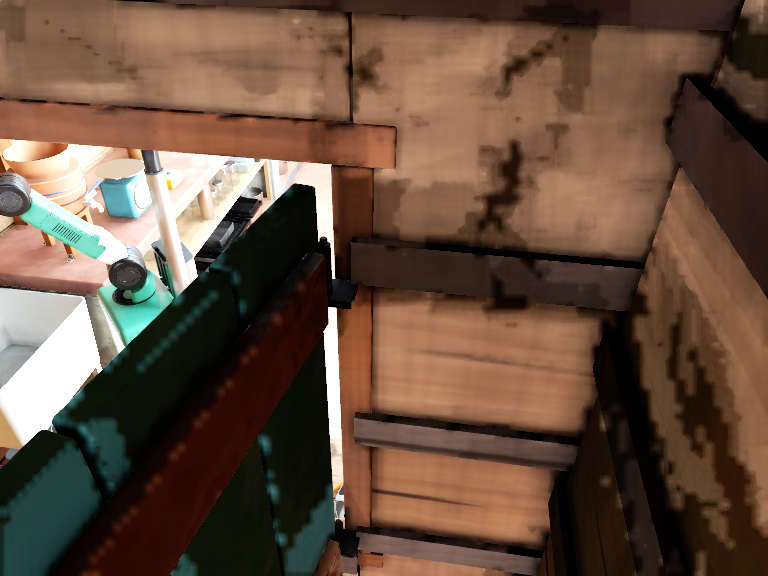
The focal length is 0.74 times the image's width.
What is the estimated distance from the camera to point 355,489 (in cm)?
81.1

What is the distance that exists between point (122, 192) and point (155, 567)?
2734mm

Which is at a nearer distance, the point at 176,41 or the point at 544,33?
the point at 544,33

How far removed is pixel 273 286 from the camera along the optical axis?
0.454 m

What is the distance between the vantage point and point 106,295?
75.77 inches

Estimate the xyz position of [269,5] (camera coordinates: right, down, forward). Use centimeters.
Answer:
(-8.7, -21.6, 43.7)

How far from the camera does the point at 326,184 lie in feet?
17.082

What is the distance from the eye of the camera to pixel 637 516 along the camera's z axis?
432 mm

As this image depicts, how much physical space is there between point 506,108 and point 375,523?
25.77 inches

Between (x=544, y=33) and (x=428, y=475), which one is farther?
(x=428, y=475)

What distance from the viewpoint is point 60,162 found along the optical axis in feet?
7.685

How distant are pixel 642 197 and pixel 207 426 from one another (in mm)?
400

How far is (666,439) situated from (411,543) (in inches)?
20.89

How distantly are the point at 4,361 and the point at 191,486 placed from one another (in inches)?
105.87

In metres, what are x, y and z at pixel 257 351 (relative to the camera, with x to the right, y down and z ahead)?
(-0.090, 0.045, 0.408)

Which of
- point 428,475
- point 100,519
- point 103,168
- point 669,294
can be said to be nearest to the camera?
point 100,519

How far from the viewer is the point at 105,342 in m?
2.614

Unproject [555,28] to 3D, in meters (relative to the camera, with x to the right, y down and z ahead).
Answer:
(0.129, -0.195, 0.431)

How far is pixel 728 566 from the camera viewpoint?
32.7 centimetres

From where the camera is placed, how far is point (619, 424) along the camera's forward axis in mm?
493

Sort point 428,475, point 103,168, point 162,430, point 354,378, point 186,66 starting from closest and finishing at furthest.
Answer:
point 162,430 < point 186,66 < point 354,378 < point 428,475 < point 103,168

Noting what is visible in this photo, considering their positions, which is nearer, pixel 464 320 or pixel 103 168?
pixel 464 320

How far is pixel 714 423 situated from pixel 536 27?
305 millimetres
